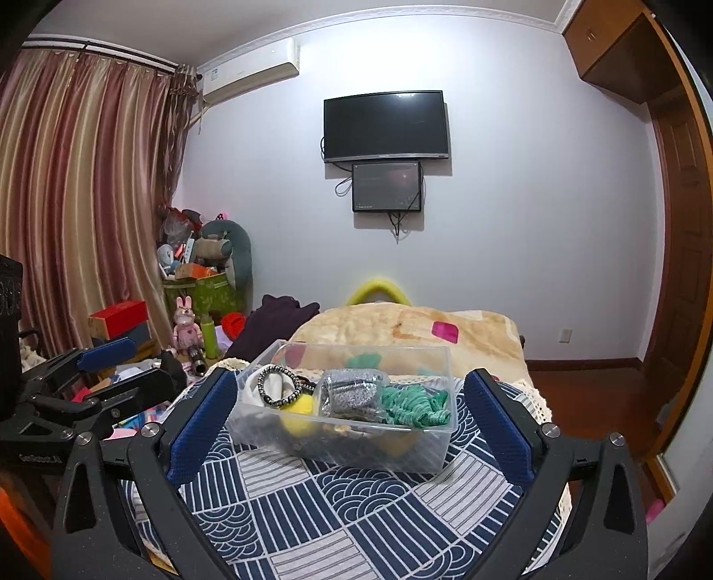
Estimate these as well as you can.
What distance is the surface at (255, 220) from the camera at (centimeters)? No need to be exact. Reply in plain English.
The surface at (255, 220) sits 180 cm from the camera.
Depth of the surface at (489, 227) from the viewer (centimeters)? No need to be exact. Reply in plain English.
The camera's distance to the surface at (489, 227) comes out to 140 cm.
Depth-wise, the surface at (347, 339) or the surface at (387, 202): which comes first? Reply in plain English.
When the surface at (347, 339) and the surface at (387, 202) are compared by distance to the camera, the closer is the surface at (347, 339).
